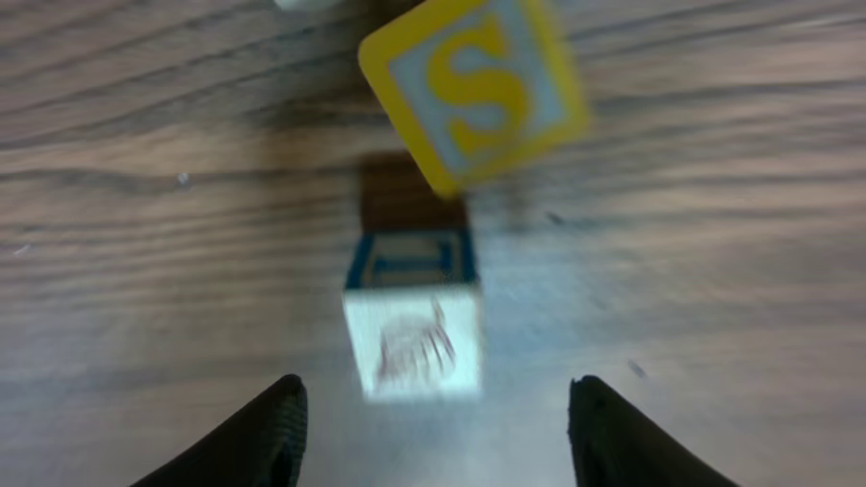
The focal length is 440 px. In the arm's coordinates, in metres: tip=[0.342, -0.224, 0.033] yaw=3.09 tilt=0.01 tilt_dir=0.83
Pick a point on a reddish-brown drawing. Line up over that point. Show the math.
Reddish-brown drawing: pixel (420, 357)
Spot straight below the gripper: (430, 376)
Gap right in the image ≈ -0.002 m
Gap up in the image ≈ 0.006 m
Image right, in the arm's axes = (cos(yaw), sin(yaw)) = (cos(3.09), sin(3.09)) = (-0.999, 0.052)
Image up, in the arm's axes = (-sin(yaw), cos(yaw)) = (-0.052, -0.999)
Move = gap right × image right + gap up × image up = -0.002 × (-0.999, 0.052) + 0.006 × (-0.052, -0.999) = (0.002, -0.006) m
New position = tip + move = (0.342, -0.224) + (0.002, -0.006) = (0.344, -0.230) m
Distance to move = √(0.002² + (-0.006)²) = 0.006 m
Lined up already (within 0.02 m)? 0.006 < 0.02, so yes
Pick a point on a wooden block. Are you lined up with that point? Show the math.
Wooden block: pixel (413, 290)
Spot straight below the gripper: (430, 376)
Gap right in the image ≈ -0.003 m
Gap up in the image ≈ 0.023 m
Image right, in the arm's axes = (cos(yaw), sin(yaw)) = (cos(3.09), sin(3.09)) = (-0.999, 0.052)
Image up, in the arm's axes = (-sin(yaw), cos(yaw)) = (-0.052, -0.999)
Move = gap right × image right + gap up × image up = -0.003 × (-0.999, 0.052) + 0.023 × (-0.052, -0.999) = (0.002, -0.023) m
New position = tip + move = (0.342, -0.224) + (0.002, -0.023) = (0.344, -0.247) m
Distance to move = √(0.002² + (-0.023)²) = 0.023 m
Lined up (within 0.02 m)? 0.023 ≥ 0.02, so no
